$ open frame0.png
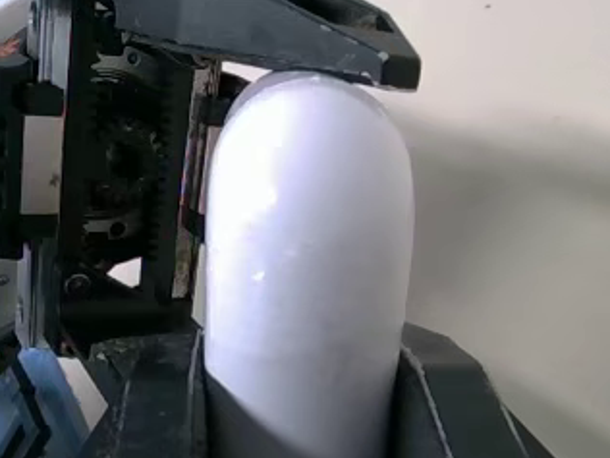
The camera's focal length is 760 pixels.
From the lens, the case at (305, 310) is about seven centimetres away.
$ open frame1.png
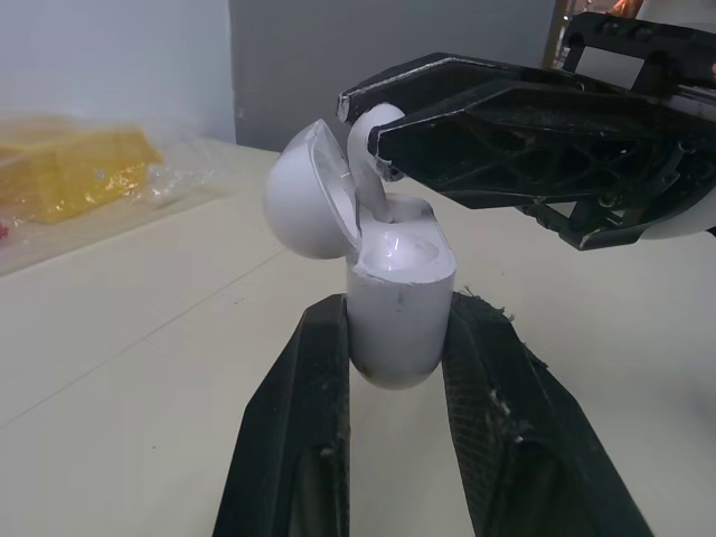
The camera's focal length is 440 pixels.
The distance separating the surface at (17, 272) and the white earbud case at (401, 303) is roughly thirty-nine centimetres.
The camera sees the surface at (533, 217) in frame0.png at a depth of twenty-three centimetres.
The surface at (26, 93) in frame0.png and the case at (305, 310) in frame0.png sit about nine centimetres from each other.
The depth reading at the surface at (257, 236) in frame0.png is eight centimetres.
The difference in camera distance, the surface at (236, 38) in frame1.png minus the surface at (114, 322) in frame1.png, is fifty centimetres.
